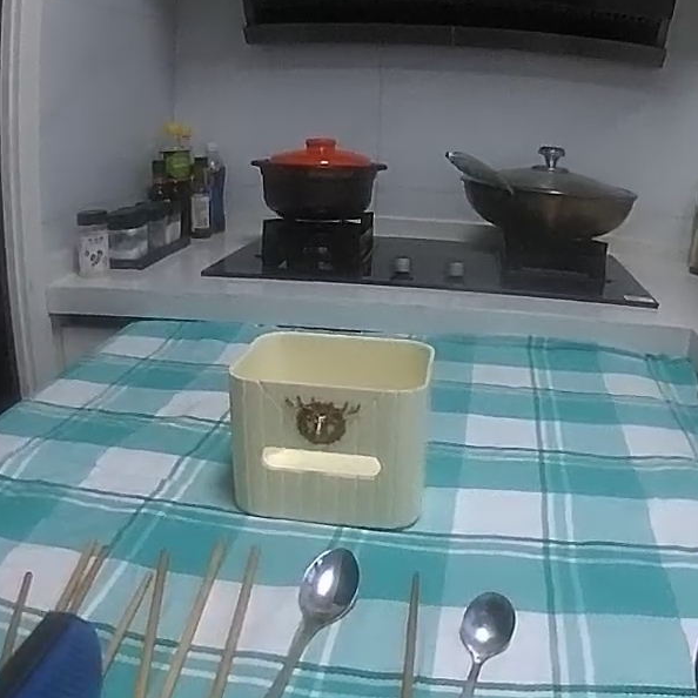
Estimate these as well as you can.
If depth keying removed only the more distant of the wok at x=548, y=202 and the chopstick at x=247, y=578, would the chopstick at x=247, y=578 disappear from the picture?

No

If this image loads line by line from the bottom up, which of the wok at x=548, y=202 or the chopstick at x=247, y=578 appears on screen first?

The chopstick

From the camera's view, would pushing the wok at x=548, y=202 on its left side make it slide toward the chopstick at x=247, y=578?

No

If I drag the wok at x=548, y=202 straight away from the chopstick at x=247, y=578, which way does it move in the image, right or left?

Right

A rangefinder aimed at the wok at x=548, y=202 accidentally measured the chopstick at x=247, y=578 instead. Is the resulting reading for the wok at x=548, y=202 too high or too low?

Too low

